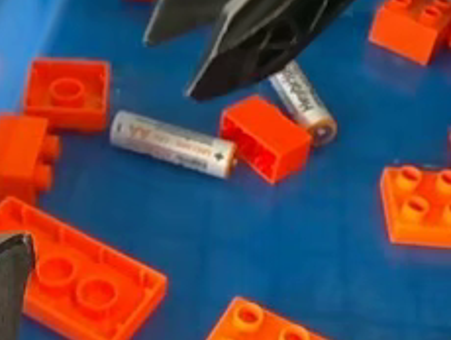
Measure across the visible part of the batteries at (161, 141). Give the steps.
Physical size ≈ 4.5 cm
Edge pixels: (110, 126), (232, 162)
Size in pixels = √((232 - 110)² + (162 - 126)²) = 127 px
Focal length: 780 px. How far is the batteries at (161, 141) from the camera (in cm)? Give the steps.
Distance = focal length × physical size / size in pixels = 780 × 4.5 / 127 = 27.6 cm
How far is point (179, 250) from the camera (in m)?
0.253
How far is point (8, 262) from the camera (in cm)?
9.5
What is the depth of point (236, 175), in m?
0.278
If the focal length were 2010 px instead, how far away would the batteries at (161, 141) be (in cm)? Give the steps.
Distance = focal length × physical size / size in pixels = 2010 × 4.5 / 127 = 71.2 cm
